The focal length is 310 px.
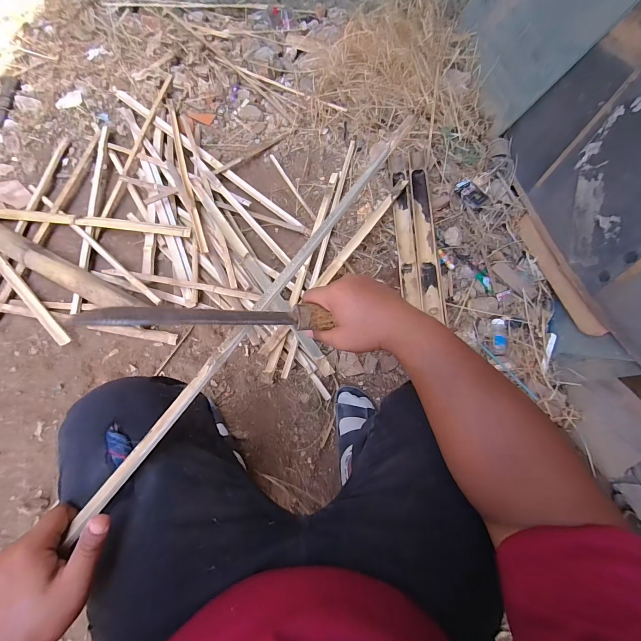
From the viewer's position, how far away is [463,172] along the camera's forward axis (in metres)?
1.098

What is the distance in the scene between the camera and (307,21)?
1516 millimetres

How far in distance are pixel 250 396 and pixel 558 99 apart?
129.8cm

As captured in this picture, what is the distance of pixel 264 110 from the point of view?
1252 mm

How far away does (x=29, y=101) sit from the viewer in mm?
1197

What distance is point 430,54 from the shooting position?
127.4 cm

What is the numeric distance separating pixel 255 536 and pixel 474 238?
981 millimetres

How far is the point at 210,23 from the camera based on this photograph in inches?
56.92

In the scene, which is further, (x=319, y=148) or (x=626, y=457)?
(x=319, y=148)

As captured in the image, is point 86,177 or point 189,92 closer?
point 86,177

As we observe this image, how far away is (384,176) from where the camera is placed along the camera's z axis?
3.658 feet

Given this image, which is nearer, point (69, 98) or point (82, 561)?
point (82, 561)

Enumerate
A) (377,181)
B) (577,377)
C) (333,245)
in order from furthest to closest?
1. (377,181)
2. (333,245)
3. (577,377)

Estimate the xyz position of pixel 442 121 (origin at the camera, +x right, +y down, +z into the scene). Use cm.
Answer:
(46.3, -75.8, 119.8)

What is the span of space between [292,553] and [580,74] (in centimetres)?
138.6

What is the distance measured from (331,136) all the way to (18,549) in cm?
134.4

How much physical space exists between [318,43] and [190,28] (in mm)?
567

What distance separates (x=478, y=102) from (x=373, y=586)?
1575 mm

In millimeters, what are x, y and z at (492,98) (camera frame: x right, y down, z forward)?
(654, -845, 1197)

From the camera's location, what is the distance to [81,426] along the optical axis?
13.78 inches

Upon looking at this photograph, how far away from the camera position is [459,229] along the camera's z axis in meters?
1.011

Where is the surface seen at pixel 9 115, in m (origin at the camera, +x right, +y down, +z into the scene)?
(-1.161, -0.767, 1.177)

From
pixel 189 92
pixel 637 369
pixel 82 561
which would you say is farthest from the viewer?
pixel 189 92
